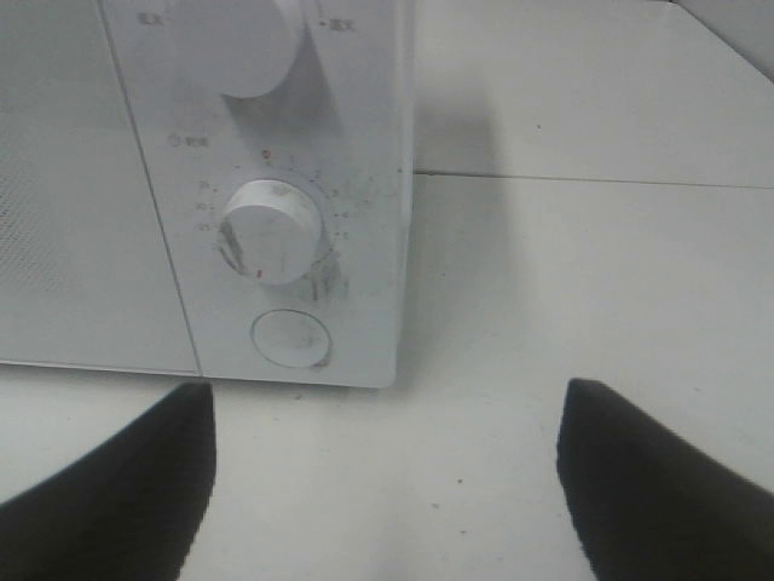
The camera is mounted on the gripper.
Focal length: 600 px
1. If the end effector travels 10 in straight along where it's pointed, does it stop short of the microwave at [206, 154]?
No.
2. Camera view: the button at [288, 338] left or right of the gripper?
The button at [288, 338]? left.
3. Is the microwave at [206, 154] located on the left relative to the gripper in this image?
Yes.
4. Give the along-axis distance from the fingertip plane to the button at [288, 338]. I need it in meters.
Something like 0.142 m.
